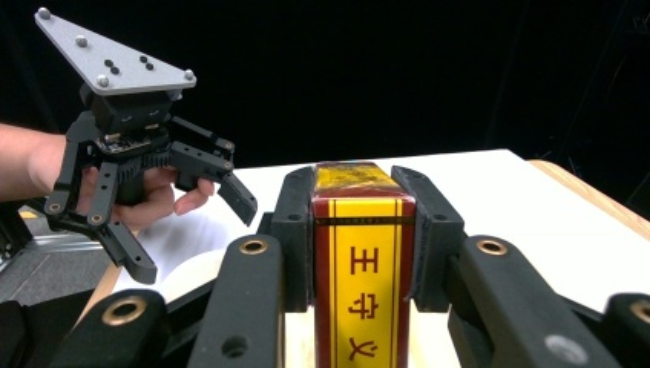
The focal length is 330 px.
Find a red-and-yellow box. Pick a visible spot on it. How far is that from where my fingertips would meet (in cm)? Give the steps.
Where the fingertips would meet: pixel (350, 203), depth: about 11.2 cm
Red-and-yellow box: pixel (362, 204), depth: about 8.1 cm
Ahead = object depth - fingertip depth = 8.1 - 11.2 = -3.1 cm
Right of the fingertips: about 0.0 cm
Down from the fingertips: about -0.1 cm
Distance = sqrt(ahead^2 + right^2 + down^2) = sqrt((-3.1)^2 + 0.0^2 + (-0.1)^2) = 3.1 cm
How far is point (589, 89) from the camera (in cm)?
104.1
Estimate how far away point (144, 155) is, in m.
0.23
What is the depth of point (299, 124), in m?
1.02
